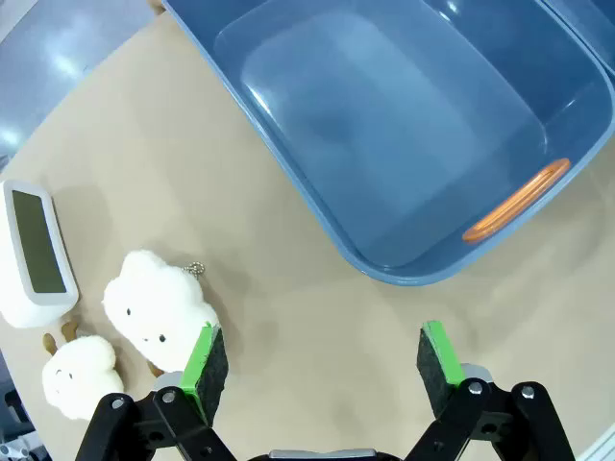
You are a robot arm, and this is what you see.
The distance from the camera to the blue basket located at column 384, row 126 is 0.248 m.
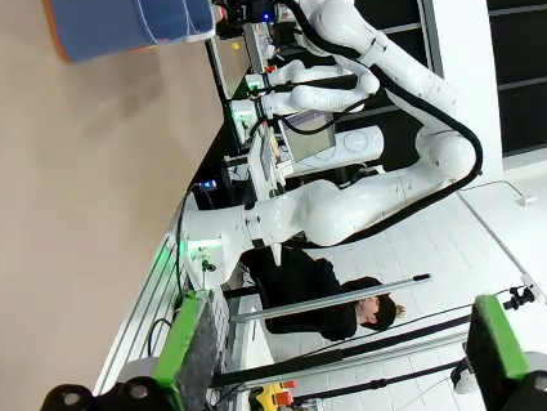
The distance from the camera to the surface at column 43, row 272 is 0.325 m.
